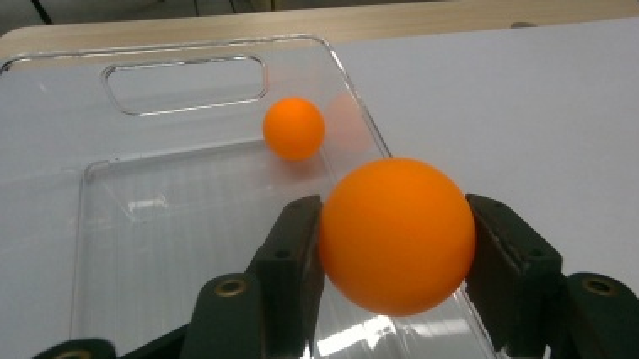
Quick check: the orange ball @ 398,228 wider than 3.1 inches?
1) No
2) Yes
1) No
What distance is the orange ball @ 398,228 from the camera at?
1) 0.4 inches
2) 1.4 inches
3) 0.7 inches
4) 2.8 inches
4) 2.8 inches
